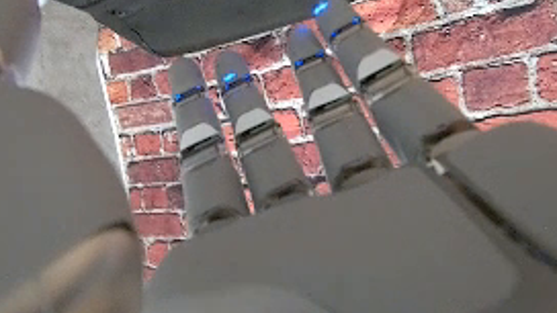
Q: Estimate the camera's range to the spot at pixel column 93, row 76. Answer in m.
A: 1.152
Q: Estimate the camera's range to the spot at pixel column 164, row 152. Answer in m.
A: 1.179
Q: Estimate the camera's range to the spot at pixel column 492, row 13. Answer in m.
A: 0.668
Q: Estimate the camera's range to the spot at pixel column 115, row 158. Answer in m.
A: 1.230
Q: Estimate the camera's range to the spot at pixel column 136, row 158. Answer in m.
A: 1.228
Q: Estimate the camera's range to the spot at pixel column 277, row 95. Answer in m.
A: 0.879
